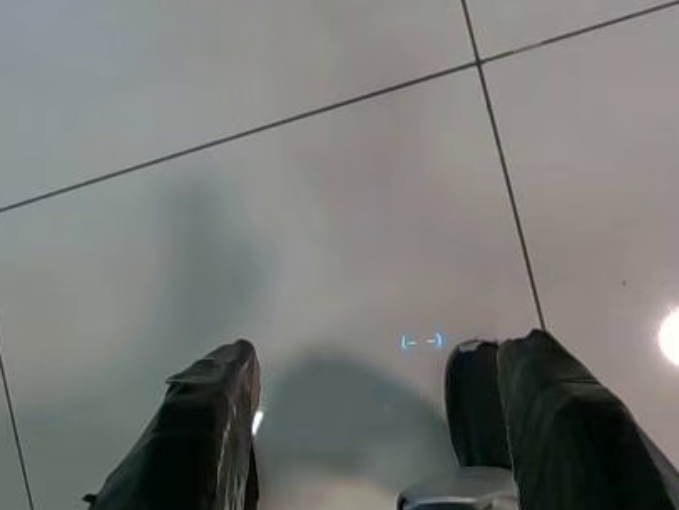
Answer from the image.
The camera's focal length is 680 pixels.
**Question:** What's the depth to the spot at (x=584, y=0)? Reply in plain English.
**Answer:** The camera depth at the spot at (x=584, y=0) is 63.3 centimeters.

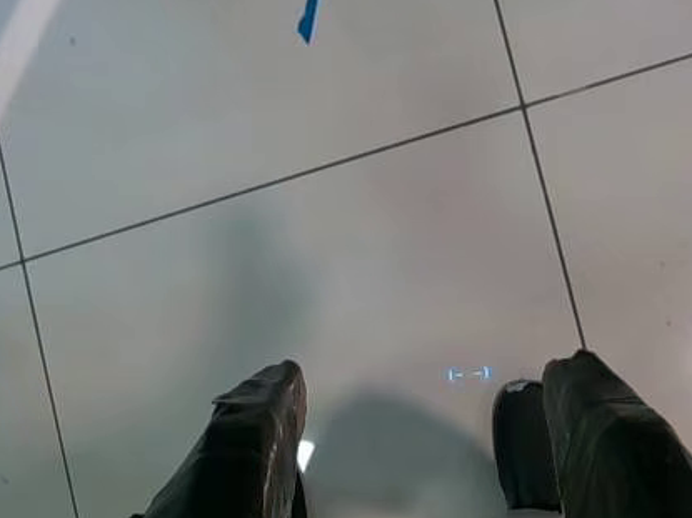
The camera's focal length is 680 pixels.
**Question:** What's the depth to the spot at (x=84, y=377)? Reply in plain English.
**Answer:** The camera depth at the spot at (x=84, y=377) is 78.0 centimeters.

